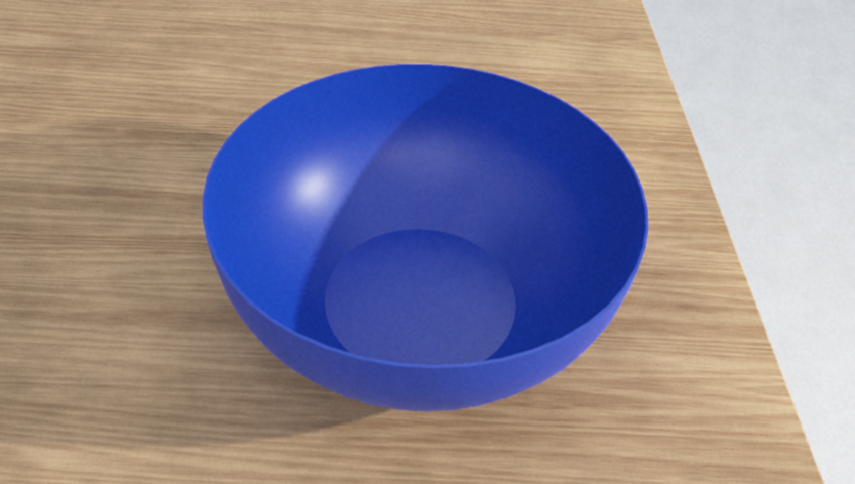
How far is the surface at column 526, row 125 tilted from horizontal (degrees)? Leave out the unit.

80

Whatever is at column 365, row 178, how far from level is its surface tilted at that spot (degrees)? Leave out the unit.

44

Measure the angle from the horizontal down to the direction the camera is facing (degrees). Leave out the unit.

46

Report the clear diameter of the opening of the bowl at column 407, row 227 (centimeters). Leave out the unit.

17

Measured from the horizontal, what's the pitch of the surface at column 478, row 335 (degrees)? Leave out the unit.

0

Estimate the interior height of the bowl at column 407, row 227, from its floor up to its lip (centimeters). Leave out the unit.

7

